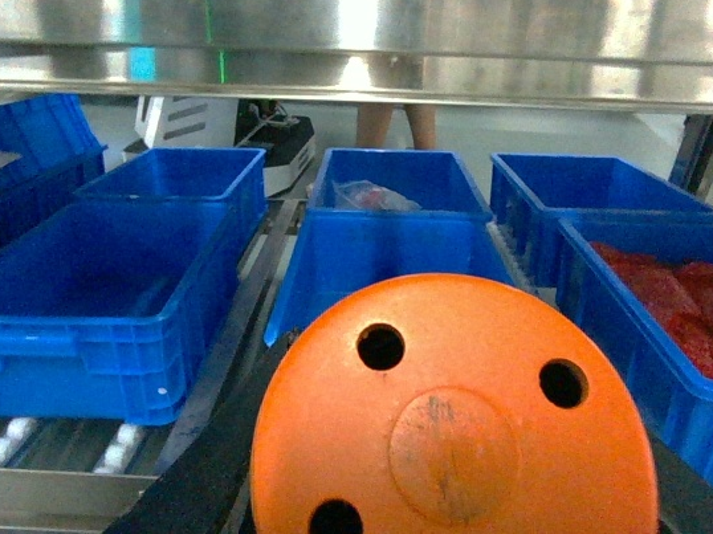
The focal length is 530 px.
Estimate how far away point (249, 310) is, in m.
0.927
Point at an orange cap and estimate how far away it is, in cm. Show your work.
Position in the image: (441, 402)
Endpoints: (263, 404), (632, 404)
Size in the image = 632 - 263 = 369 px
Physical size ≈ 4.6 cm
Depth = focal length · physical size / size in the image = 530 · 4.6 / 369 = 6.6 cm
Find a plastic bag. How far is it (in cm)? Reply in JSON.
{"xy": [359, 195], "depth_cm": 118.3}
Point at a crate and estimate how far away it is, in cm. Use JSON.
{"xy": [610, 186], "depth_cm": 140.8}
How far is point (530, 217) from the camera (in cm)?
107.4
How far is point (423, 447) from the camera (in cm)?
6.4
